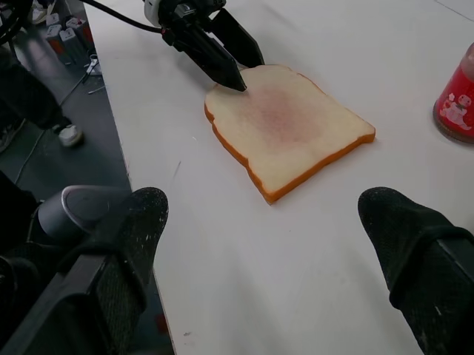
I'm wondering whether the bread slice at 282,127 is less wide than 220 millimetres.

Yes

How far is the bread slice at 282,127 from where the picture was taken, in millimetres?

246 millimetres

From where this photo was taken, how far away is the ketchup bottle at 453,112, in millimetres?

225 millimetres

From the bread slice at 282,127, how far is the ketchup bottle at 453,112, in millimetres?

132 millimetres

